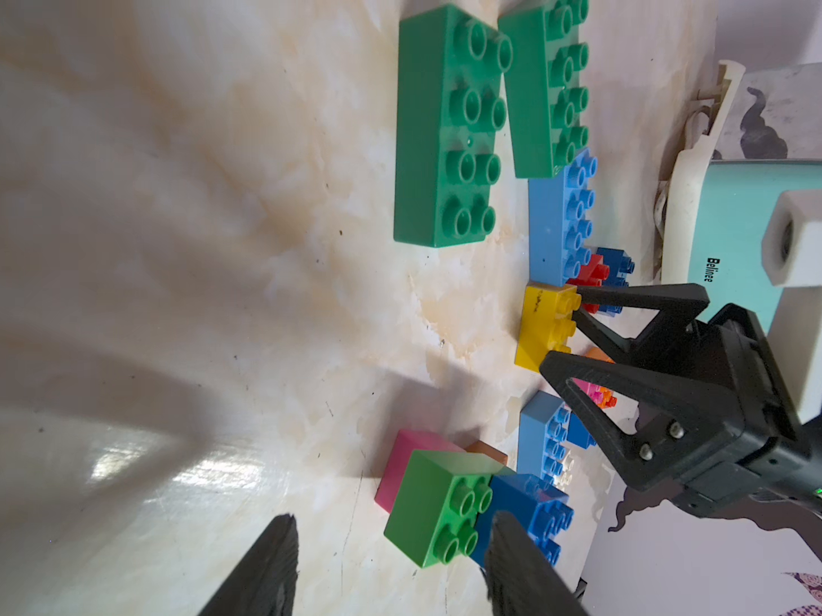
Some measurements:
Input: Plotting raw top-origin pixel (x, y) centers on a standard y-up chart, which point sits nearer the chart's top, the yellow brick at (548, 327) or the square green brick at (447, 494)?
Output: the square green brick
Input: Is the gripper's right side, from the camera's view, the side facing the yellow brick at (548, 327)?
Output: yes
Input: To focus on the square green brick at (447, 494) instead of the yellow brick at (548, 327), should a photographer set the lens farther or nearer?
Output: nearer
